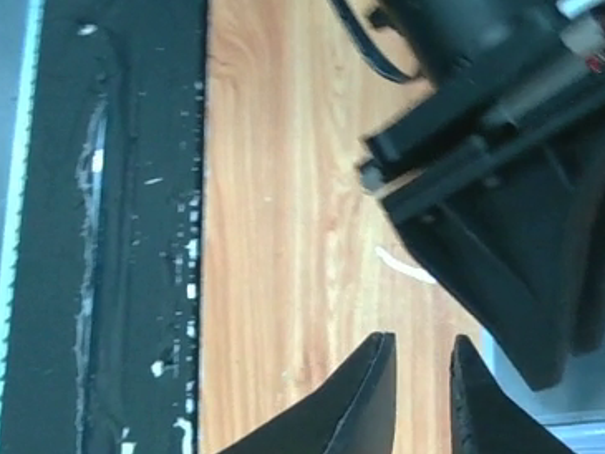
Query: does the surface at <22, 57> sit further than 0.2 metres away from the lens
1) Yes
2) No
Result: 1
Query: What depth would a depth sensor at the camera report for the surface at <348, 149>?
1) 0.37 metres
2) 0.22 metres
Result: 1
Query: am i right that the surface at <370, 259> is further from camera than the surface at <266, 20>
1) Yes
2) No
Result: 2
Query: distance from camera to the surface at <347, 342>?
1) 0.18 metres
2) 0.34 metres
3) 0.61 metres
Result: 2
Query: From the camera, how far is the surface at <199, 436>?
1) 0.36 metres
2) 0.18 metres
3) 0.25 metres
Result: 1
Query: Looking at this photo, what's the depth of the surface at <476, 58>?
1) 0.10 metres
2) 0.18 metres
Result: 2
